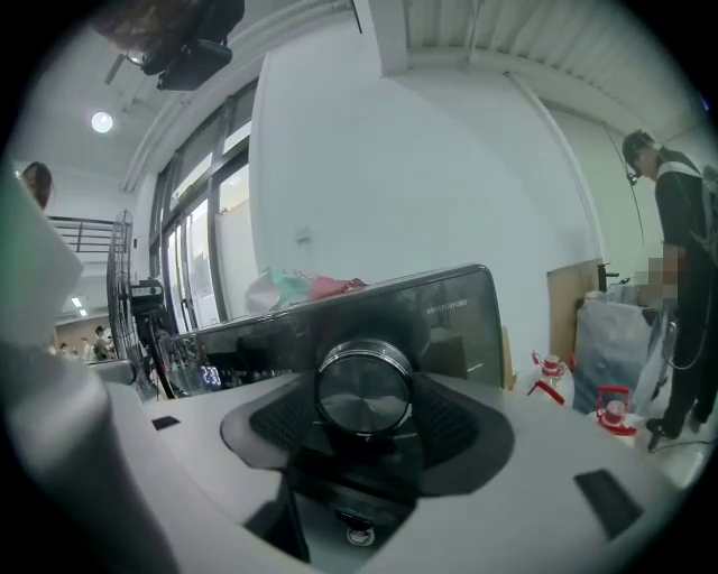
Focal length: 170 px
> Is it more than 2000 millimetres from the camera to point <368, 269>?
nope
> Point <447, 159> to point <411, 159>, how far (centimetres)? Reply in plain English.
The distance from point <447, 159> to point <411, 159> is 21.8 centimetres.
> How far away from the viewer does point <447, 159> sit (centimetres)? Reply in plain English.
The range from the camera to point <447, 159> is 80.5 centimetres.
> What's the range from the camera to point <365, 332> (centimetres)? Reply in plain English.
Along the camera's viewing axis, point <365, 332> is 9.6 centimetres out.
